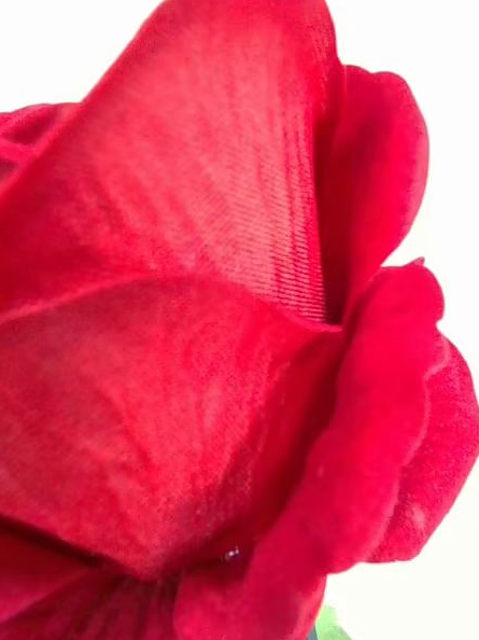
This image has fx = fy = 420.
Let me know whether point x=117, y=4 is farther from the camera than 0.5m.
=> nope
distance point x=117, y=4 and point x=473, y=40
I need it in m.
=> 0.23m
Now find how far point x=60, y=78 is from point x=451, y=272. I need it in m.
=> 0.26m
